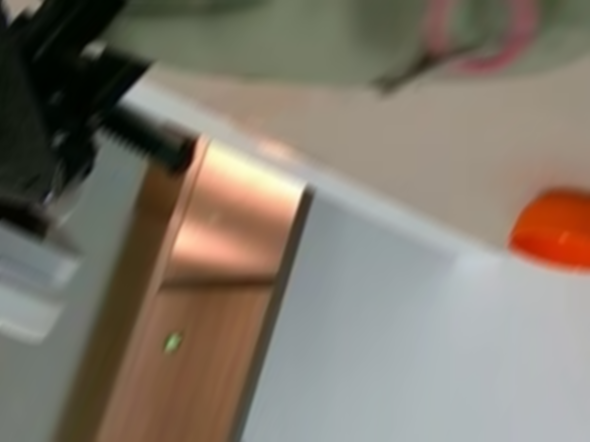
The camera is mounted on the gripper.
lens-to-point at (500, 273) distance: 38.3 inches.
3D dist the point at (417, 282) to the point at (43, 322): 34.5 inches.
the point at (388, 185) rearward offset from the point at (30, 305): 24.4 inches.
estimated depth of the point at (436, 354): 39.8 inches.
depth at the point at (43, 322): 10.4 inches.
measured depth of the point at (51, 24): 10.3 inches.
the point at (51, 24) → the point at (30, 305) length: 3.3 inches.
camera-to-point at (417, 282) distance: 43.5 inches.
